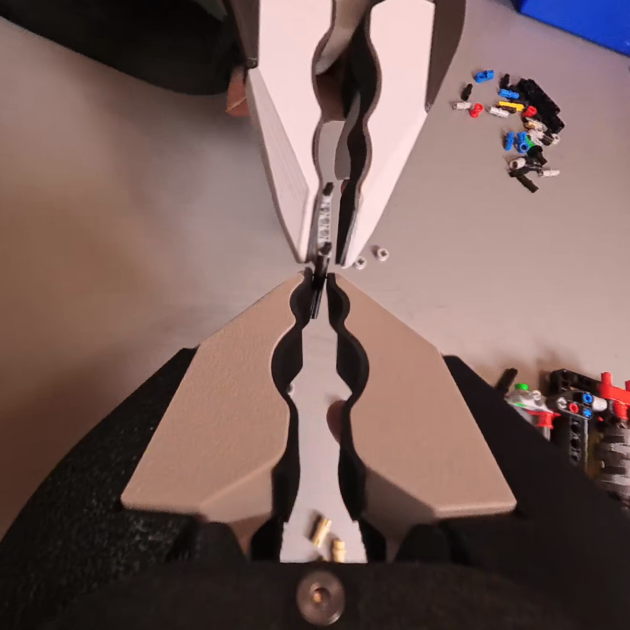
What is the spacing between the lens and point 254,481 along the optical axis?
0.222 ft

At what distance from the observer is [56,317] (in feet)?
0.64

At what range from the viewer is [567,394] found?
21.9 cm

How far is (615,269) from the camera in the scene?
0.973ft

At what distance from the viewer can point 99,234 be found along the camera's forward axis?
216 millimetres

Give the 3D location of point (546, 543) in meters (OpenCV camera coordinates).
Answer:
(0.034, 0.033, 0.058)

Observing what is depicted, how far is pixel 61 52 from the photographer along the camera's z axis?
251 millimetres

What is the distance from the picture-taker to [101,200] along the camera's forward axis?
0.730 feet

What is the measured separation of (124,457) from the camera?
0.07m

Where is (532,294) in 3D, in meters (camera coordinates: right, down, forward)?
(0.146, -0.014, 0.270)

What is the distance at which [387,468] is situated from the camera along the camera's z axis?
0.226ft
